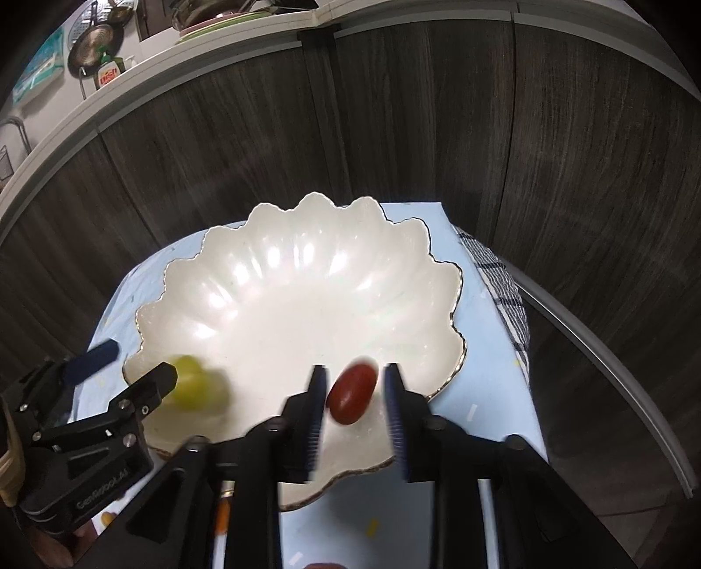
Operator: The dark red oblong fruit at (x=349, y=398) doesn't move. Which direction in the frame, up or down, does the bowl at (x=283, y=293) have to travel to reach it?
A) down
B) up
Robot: A) down
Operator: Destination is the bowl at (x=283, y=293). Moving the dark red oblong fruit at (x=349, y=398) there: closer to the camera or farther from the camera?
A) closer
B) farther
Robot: B) farther
